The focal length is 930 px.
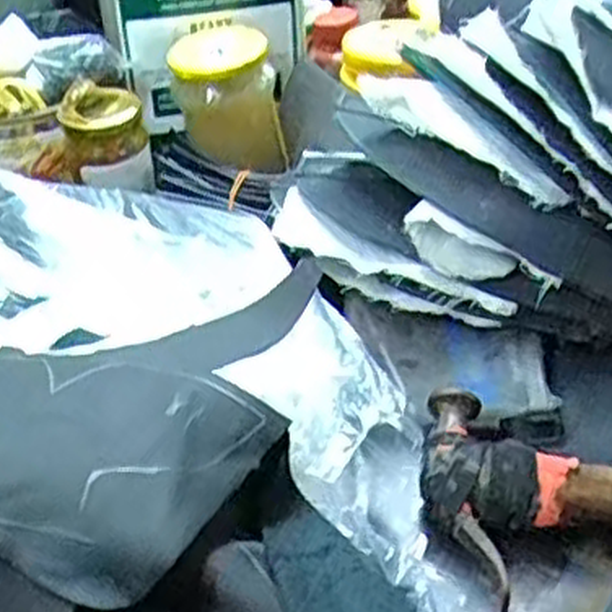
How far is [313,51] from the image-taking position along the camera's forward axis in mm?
815

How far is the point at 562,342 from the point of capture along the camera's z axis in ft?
1.86

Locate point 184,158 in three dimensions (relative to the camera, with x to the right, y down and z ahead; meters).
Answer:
(-0.090, -0.109, 0.687)

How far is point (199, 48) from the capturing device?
2.201ft

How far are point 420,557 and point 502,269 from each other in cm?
18.0

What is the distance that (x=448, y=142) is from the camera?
21.69 inches

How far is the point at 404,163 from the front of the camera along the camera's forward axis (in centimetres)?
55.8

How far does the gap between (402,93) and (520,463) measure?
0.23 metres

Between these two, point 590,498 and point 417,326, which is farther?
point 417,326

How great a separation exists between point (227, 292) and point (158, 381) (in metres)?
0.12

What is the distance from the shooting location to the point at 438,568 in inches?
17.77

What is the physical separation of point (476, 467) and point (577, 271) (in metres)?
0.14

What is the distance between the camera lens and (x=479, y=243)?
54.0 cm

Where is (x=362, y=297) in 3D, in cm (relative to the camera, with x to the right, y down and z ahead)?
(3.6, -0.6, 59.7)

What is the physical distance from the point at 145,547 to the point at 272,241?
0.780 ft

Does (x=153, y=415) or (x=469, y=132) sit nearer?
(x=153, y=415)

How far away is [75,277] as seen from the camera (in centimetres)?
53.1

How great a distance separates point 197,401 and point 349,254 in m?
0.21

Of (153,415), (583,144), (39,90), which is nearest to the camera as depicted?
(153,415)

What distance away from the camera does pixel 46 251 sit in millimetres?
536

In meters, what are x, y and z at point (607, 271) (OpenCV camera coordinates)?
(0.175, -0.020, 0.538)

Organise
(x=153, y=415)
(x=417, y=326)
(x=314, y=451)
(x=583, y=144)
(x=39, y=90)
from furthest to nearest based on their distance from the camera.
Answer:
1. (x=39, y=90)
2. (x=417, y=326)
3. (x=583, y=144)
4. (x=314, y=451)
5. (x=153, y=415)
